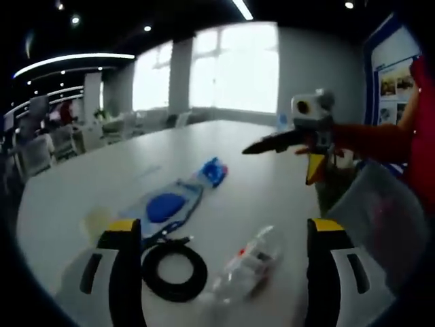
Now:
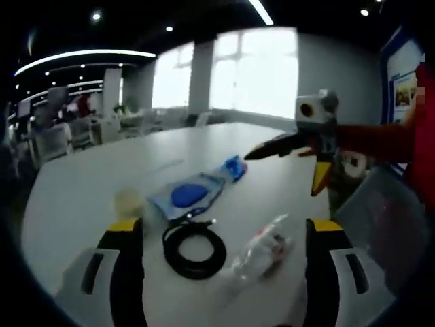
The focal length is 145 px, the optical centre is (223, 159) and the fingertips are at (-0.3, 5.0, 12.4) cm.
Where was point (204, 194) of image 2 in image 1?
[182, 205]
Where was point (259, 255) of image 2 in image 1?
[240, 279]
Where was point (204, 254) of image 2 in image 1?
[184, 275]
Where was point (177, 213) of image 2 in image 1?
[153, 230]
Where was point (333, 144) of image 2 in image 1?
[328, 138]
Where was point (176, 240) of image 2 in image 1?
[153, 261]
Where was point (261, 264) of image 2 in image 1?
[246, 283]
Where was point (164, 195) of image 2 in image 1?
[139, 208]
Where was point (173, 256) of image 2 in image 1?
[151, 278]
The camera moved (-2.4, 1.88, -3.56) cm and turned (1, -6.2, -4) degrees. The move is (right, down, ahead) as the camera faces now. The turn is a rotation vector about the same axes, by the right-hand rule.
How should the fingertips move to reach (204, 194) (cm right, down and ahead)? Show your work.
In image 1: (182, 205)
Lens distortion: too large to triangulate
Depth ≈ 36.7 cm
Right of the camera = (x - centre x) × depth / focal length = (204 - 223) × 36.7 / 145 = -4.8 cm
Down from the camera = (y - centre y) × depth / focal length = (194 - 159) × 36.7 / 145 = 8.9 cm
Offset = (right, down, depth) - fingertips = (-4.8, 8.9, 36.7) - (-0.3, 5.0, 12.4) = (-4.5, 3.9, 24.3) cm
Between the fingers? no
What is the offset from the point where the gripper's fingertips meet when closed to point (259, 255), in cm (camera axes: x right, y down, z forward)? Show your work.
In image 1: (240, 279)
Lens distortion: too large to triangulate
Depth ≈ 16.4 cm
Right of the camera ≈ 5.0 cm
Down from the camera ≈ 13.3 cm
Offset = (right, down, depth) - fingertips = (5.0, 13.3, 16.4) - (-0.3, 5.0, 12.4) = (5.3, 8.3, 4.0) cm
Between the fingers? no
